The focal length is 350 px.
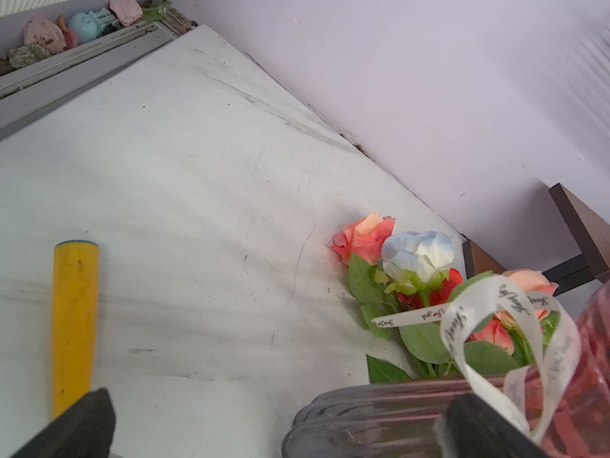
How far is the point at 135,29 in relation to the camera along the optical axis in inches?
16.97

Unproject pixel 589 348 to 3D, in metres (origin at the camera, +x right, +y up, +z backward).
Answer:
(0.098, -0.039, -0.129)

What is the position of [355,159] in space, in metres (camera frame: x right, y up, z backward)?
(0.077, 0.104, -0.551)

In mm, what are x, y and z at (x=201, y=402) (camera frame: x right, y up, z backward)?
(-72, -111, -240)

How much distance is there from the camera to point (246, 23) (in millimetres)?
505

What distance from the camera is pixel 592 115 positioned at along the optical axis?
47.3cm

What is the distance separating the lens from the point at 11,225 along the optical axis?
8.77 inches

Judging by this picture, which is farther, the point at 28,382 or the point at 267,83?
the point at 267,83

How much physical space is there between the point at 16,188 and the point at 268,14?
398 mm

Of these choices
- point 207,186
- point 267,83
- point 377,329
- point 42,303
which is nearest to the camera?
point 42,303

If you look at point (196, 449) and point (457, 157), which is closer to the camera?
point (196, 449)

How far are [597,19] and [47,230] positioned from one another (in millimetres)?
596

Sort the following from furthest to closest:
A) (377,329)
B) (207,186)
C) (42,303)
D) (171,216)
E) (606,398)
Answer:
(377,329)
(207,186)
(171,216)
(42,303)
(606,398)

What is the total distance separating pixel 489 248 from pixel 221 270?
509mm

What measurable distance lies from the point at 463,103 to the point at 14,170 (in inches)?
20.58

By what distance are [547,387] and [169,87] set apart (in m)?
0.405

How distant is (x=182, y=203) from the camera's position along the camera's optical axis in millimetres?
314

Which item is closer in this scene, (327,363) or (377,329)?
(327,363)

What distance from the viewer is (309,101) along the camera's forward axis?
553 mm

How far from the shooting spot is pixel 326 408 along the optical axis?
0.769 feet

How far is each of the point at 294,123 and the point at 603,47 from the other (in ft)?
1.260

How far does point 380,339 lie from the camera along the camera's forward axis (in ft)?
1.239

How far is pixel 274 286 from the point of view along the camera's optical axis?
32.8 cm
